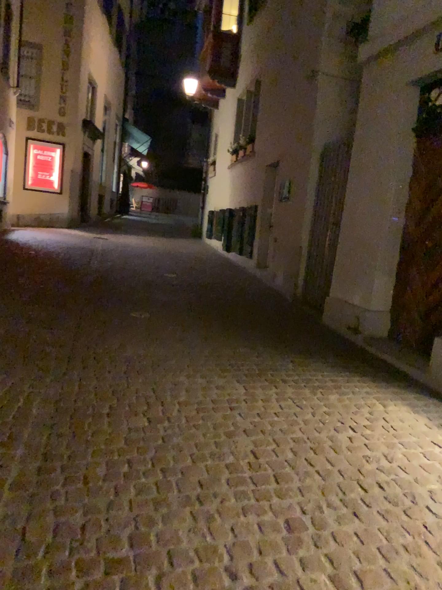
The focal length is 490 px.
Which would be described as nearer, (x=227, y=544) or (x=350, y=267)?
(x=227, y=544)

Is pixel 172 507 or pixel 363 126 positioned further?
pixel 363 126

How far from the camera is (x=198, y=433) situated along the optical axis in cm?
269

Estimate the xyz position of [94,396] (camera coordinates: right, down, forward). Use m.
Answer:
(-0.79, 0.68, 3.07)

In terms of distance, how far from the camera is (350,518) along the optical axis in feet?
6.69

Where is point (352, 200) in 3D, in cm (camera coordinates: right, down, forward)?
(135, -90, 499)

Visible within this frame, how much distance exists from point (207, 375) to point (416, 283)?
212 cm

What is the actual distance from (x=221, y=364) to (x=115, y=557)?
2153mm

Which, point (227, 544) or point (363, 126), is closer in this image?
point (227, 544)

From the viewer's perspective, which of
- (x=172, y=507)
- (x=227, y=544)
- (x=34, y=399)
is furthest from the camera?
(x=34, y=399)

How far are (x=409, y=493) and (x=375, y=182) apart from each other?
3245mm

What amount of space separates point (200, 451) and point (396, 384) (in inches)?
71.6

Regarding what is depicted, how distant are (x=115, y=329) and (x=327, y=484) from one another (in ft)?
8.96

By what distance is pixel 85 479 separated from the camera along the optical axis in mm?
2197

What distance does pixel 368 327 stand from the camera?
4.64m

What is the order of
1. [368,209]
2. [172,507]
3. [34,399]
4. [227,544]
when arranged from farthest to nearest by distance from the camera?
[368,209], [34,399], [172,507], [227,544]

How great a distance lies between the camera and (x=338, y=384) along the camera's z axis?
3.57m

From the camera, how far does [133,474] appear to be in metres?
2.26

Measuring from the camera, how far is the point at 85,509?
199 cm

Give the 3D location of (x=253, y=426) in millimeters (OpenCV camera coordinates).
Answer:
(190, 793, 2811)

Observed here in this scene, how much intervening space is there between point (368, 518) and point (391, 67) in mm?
3973

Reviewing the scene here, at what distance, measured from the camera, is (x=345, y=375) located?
377 centimetres

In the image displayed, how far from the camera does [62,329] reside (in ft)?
14.3
